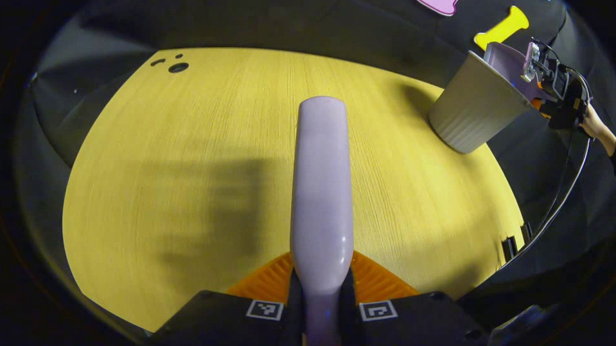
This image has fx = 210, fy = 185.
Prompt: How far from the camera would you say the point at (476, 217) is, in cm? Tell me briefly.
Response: The point at (476, 217) is at a depth of 33.3 centimeters.

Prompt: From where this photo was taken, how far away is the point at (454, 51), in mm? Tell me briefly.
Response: The depth of the point at (454, 51) is 407 millimeters.

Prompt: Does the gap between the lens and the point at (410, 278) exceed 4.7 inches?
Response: yes

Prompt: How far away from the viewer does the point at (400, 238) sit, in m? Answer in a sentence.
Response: The distance from the camera to the point at (400, 238) is 0.277 meters.

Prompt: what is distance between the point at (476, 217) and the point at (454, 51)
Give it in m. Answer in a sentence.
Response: The direct distance between the point at (476, 217) and the point at (454, 51) works out to 0.560 meters.

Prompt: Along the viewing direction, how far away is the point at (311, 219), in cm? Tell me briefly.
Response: The point at (311, 219) is at a depth of 10.5 centimeters.

